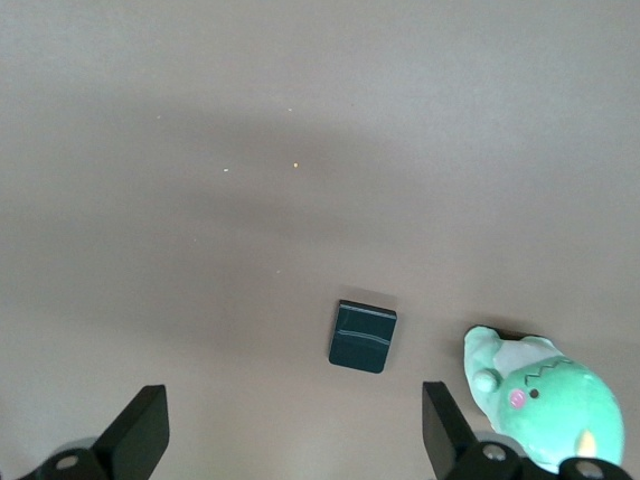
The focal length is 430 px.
Straight-line distance, the surface at <172, 151> to the surface at <504, 53> (cm)? Just the number.

38.0

Depth estimate for the surface at <232, 282>, please. Answer in cm. Just the number.

54.8

How do the surface at <427, 274> and the surface at <504, 53> compare, which is closer to the camera?

surface at <504, 53>

